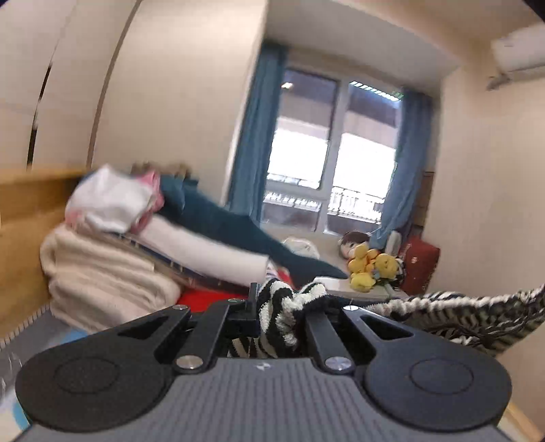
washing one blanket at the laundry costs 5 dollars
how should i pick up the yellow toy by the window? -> grip it gently around the body, since it looks like a soft plush.
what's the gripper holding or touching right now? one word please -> cloth
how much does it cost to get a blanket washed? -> it costs 5 dollars to wash one blanket.
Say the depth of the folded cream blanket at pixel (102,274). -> 2.8 ft
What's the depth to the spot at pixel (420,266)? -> 4.9 ft
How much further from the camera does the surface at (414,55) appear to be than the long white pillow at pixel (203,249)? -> 1.3 ft
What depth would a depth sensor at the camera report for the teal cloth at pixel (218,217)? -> 3.5 ft
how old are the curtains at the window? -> i can't tell how old they are from a photo.
